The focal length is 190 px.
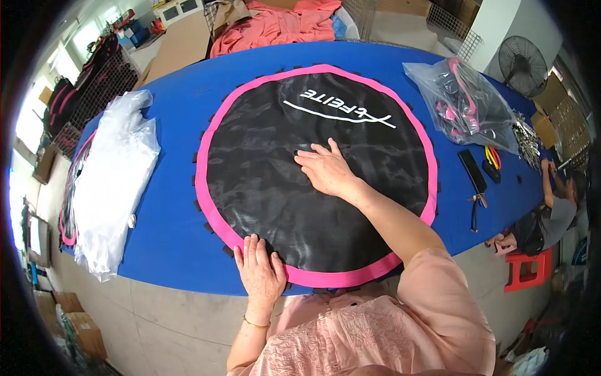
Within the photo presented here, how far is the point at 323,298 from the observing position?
16.32 inches

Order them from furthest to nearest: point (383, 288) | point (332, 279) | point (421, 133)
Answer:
point (421, 133)
point (383, 288)
point (332, 279)

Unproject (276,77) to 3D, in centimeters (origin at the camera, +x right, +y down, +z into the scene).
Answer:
(-11.2, -39.1, 60.6)

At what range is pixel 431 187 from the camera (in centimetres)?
46.4

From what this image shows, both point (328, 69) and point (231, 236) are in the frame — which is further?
point (328, 69)

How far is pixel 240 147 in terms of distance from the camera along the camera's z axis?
1.669 ft

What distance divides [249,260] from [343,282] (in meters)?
0.215

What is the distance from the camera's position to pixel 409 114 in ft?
1.851

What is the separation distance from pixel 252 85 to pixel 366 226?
575 millimetres

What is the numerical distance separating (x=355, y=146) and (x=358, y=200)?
204mm

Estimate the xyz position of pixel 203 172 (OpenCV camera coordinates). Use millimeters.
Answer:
(-296, -41, 493)

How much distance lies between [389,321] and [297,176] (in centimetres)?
37.7

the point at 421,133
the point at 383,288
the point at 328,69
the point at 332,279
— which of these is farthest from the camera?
the point at 328,69

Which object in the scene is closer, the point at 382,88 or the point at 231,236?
the point at 231,236

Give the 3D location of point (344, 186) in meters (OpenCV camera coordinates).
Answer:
(0.076, 0.001, 0.394)

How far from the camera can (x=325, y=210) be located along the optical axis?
44.9 centimetres

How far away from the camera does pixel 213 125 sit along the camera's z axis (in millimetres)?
541

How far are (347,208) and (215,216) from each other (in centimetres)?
32.6

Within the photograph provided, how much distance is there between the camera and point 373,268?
0.401m

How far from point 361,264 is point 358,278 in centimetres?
3.6

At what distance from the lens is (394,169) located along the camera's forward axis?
48.2 centimetres

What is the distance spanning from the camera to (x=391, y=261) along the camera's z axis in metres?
0.400

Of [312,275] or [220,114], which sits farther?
[220,114]
